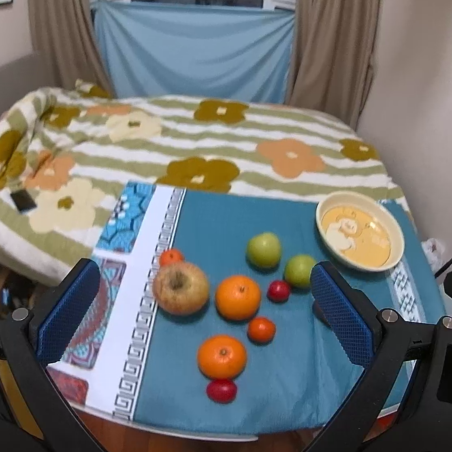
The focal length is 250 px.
### How wide must the gripper open to fit around the yellow-red apple in cm? No need to be exact. Answer in JSON.
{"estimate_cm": 7}

### How far back from the lens is the flowered striped duvet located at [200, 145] in cm? No need to be exact. Answer in JSON.
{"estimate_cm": 101}

### How much is the distance from the flowered striped duvet to the dark phone located at [22, 199] in cm? No need to be exact. Answer in JSON.
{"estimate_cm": 73}

